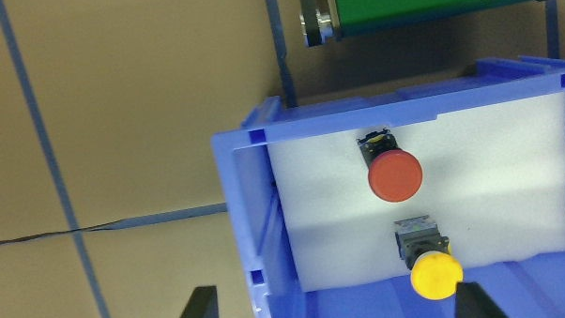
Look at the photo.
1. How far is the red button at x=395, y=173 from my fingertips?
~160 millimeters
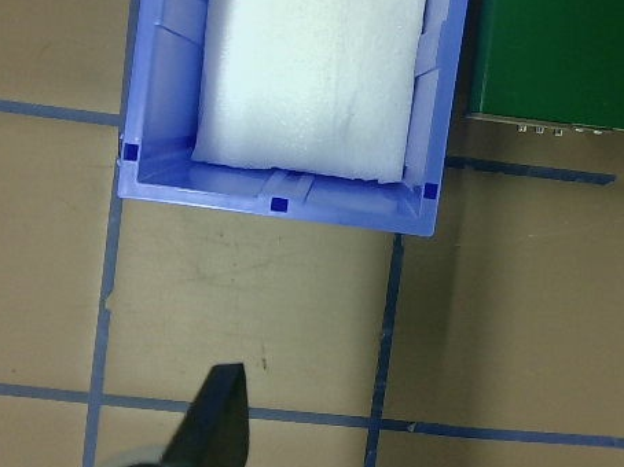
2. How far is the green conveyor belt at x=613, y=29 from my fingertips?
~389 millimeters
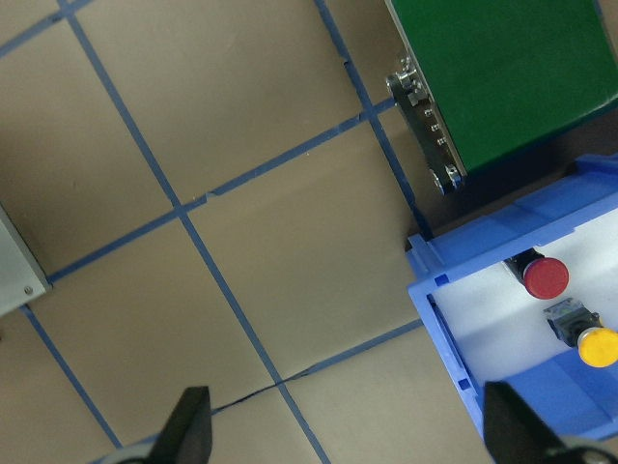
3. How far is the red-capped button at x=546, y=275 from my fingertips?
~305 millimeters
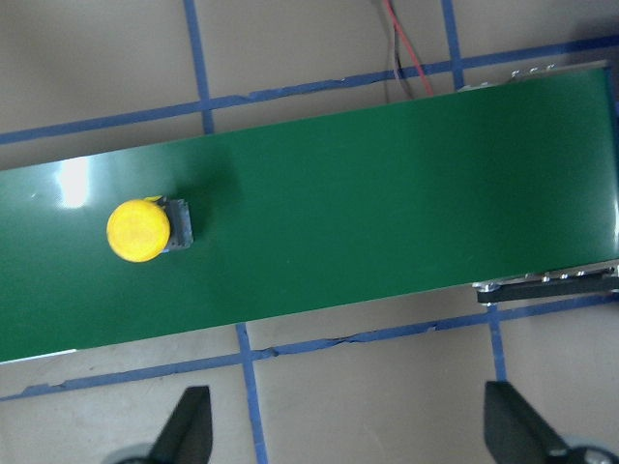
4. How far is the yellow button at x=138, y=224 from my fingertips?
~204 millimeters
